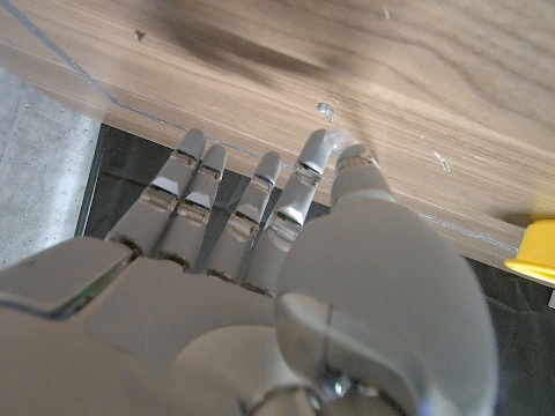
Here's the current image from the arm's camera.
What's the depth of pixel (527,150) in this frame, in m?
0.176

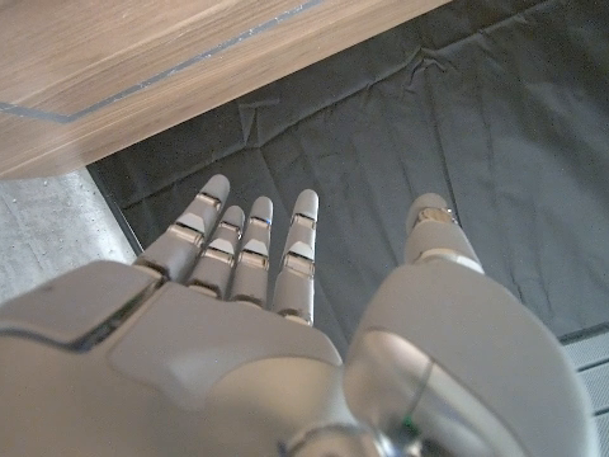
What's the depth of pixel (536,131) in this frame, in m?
0.689

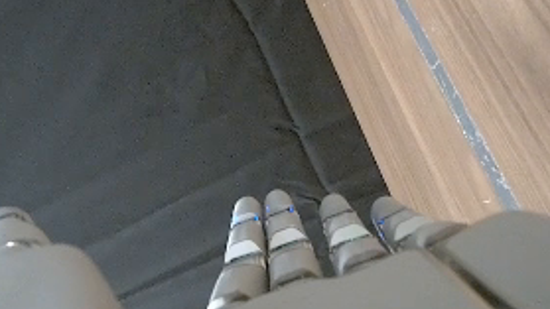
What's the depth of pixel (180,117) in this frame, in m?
0.659

